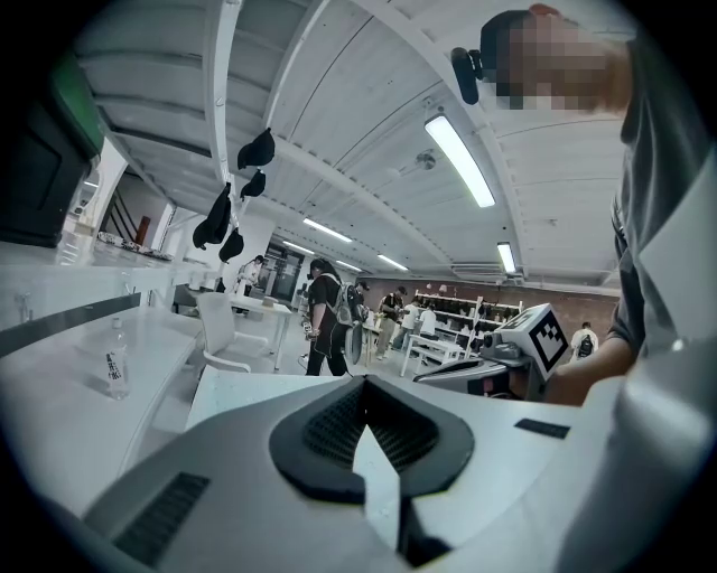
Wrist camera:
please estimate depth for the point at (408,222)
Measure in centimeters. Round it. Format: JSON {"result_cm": 304}
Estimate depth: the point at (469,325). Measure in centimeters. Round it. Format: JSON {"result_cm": 363}
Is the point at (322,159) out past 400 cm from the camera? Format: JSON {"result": false}
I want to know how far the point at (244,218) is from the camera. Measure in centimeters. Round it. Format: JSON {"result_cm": 391}
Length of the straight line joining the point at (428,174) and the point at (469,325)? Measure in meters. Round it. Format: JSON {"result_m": 3.44}
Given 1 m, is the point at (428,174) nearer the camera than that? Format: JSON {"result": false}
